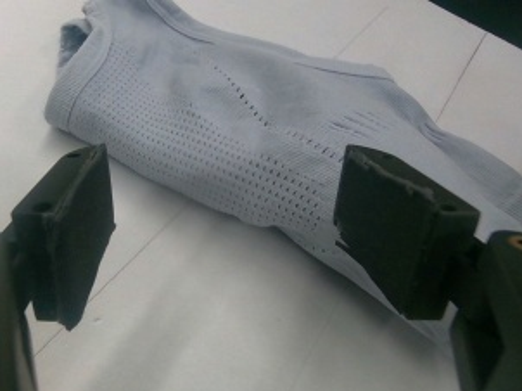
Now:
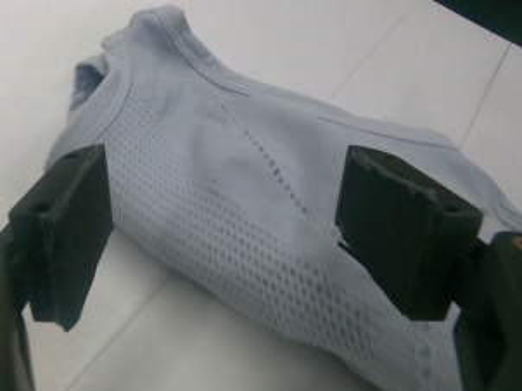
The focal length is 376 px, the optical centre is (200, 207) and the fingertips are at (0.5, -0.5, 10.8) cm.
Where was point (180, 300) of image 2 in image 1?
[191, 227]
